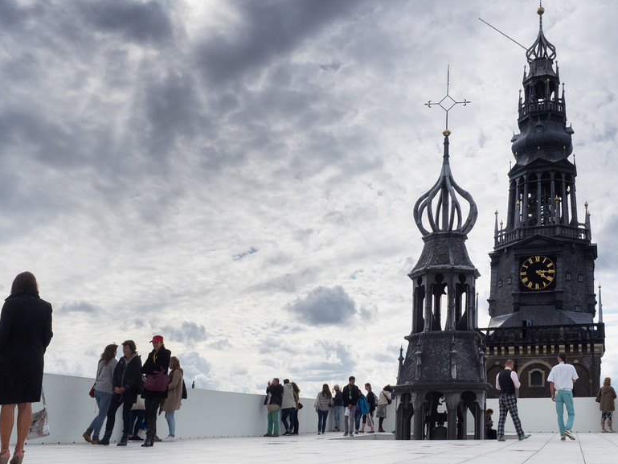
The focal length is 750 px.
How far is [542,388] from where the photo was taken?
64.1 meters

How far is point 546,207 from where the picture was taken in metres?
70.8

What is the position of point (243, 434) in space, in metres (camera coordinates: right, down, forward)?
(-1.79, 5.59, 21.08)

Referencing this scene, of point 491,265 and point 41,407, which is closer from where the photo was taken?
point 41,407

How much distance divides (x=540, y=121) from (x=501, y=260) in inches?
557

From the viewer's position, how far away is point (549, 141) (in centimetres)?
7097

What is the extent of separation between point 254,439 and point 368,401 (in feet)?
34.6

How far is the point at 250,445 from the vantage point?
47.4ft

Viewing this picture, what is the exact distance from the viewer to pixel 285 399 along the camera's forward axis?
22578 mm

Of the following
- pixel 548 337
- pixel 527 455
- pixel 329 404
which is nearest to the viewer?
pixel 527 455

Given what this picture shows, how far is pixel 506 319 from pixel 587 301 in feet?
24.7

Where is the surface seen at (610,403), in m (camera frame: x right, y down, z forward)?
(11.00, 6.24, 27.68)

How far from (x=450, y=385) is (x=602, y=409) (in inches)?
280

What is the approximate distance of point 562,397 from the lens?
16.5 meters

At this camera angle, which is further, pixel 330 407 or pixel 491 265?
pixel 491 265

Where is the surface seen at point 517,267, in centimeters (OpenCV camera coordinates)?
(1930, 325, 6961)

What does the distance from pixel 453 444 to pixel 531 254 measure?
56.3m

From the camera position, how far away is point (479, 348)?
25.7 metres

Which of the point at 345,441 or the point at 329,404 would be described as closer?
the point at 345,441

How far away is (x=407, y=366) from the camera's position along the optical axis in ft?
85.1

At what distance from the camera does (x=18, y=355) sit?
7.75 meters

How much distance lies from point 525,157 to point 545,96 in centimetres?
681

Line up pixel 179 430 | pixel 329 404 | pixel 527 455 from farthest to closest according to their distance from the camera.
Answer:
pixel 329 404 → pixel 179 430 → pixel 527 455
